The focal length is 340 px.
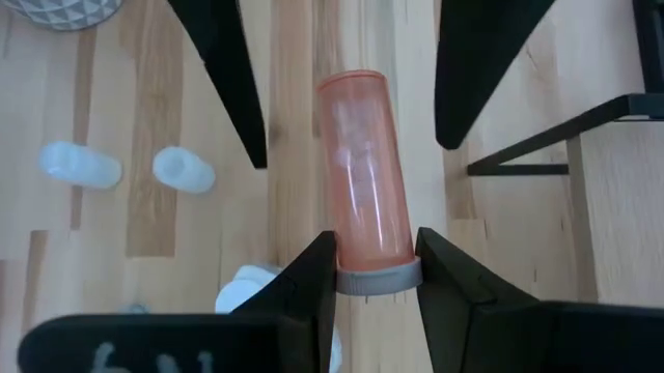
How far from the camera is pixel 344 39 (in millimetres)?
356

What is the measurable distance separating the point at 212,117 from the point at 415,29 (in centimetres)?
23.5

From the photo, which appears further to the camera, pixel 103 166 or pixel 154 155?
pixel 154 155

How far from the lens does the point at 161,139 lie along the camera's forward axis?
33.2 cm

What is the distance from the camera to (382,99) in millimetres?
104

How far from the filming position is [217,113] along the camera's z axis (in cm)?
33.9

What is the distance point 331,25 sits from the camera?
358 mm

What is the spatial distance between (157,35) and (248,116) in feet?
1.103

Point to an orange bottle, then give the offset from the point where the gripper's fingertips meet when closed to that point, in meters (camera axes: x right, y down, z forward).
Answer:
[361, 170], offset (-0.004, -0.024, -0.013)

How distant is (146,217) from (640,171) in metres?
0.383

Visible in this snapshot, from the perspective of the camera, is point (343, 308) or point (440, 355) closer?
point (440, 355)

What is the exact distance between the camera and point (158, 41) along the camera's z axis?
1.138ft

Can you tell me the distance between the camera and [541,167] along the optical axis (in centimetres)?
34.4

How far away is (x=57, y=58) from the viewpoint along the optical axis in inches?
13.36

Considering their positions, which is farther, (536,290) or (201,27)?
(536,290)

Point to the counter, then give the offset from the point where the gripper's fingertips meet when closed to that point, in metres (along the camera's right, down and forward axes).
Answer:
[291,123], offset (-0.058, -0.085, 0.231)

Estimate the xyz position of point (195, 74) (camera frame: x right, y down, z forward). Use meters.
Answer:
(-0.146, -0.118, 0.344)

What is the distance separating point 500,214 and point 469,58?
0.274 m

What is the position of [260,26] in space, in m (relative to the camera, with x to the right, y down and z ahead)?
(-0.081, -0.173, 0.354)
